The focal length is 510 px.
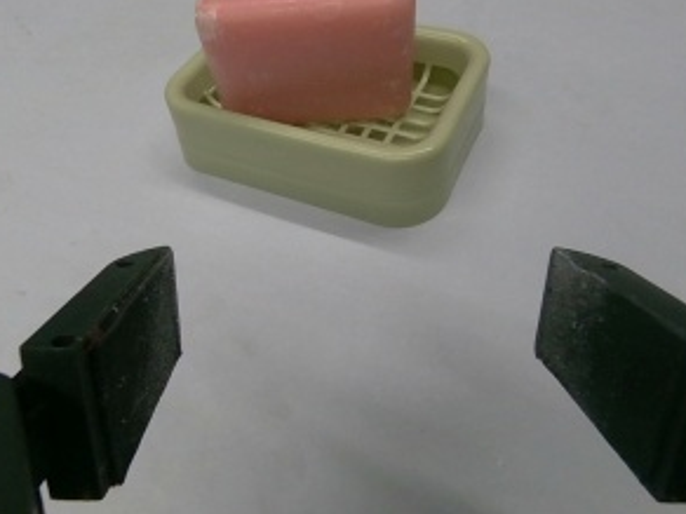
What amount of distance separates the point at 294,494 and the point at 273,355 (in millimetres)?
44

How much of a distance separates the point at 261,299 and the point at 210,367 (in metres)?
0.030

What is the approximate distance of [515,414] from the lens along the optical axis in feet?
0.499

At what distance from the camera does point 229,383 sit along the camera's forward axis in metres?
0.164

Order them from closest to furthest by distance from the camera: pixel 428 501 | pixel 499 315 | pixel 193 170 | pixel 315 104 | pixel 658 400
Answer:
pixel 658 400 → pixel 428 501 → pixel 499 315 → pixel 315 104 → pixel 193 170

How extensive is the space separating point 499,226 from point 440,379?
0.066m

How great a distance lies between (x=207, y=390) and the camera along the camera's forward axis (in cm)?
16.3

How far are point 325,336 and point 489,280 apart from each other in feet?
0.198

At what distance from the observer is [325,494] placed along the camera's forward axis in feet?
0.466

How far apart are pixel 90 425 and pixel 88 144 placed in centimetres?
21.6

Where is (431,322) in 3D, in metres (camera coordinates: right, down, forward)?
(0.029, 0.022, 0.172)

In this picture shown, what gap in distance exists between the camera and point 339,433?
0.498 feet

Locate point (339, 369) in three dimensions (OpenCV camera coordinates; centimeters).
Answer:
(-0.1, 3.6, 16.4)

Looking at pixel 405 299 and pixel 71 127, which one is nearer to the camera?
pixel 405 299

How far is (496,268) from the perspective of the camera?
18.3cm

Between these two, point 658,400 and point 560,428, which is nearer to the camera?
point 658,400

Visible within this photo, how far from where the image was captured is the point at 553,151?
0.708 feet

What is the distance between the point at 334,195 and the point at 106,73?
17.3 cm

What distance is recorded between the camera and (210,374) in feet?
0.544

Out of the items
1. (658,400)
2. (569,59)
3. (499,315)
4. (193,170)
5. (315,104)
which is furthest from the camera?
(569,59)

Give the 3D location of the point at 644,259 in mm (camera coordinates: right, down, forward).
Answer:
(104, 1, 181)

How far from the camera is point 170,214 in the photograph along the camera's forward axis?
211mm
